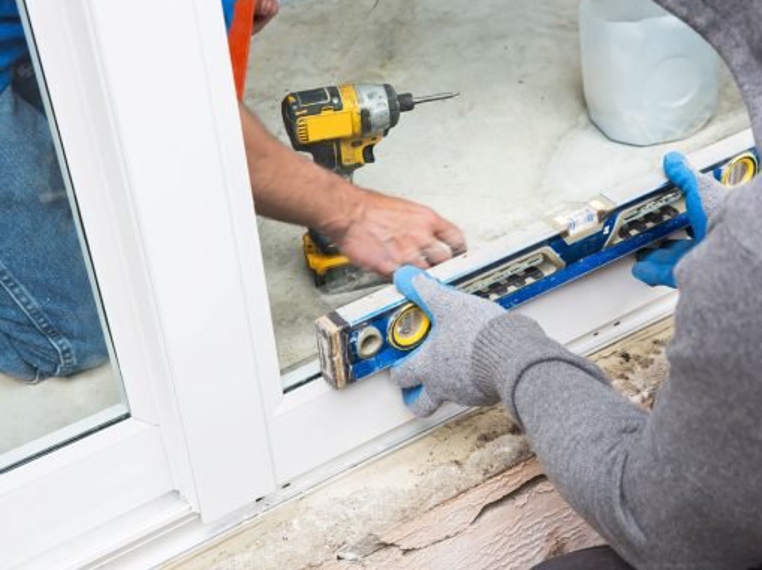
For the gray work glove at (445, 346), the width is 0.11 metres.
Of the blue spirit level at (514, 274) and the white plastic jug at (644, 69), nearest the camera position is the blue spirit level.
In this image, the depth of the gray work glove at (445, 346) is roughly 1.52 metres.
